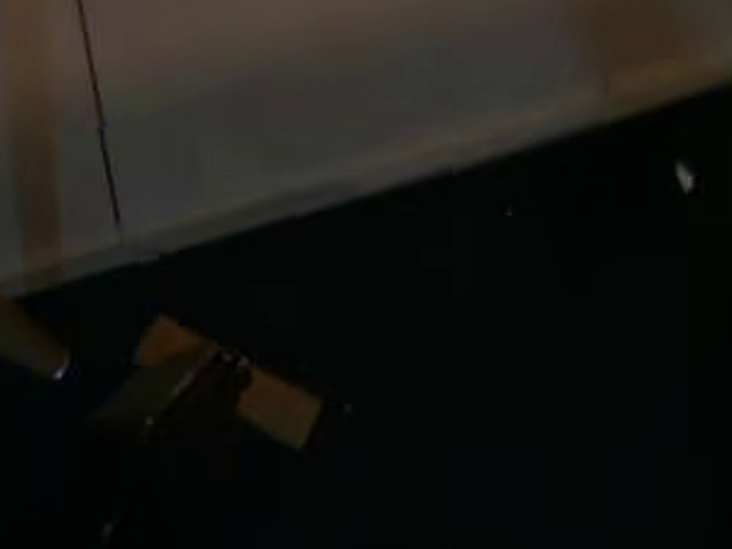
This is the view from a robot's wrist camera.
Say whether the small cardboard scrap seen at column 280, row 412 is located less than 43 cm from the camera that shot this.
no
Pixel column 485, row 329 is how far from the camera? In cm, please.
70.4 cm
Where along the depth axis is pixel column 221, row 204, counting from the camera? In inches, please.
30.0 in
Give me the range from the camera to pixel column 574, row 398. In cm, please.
68.5 cm
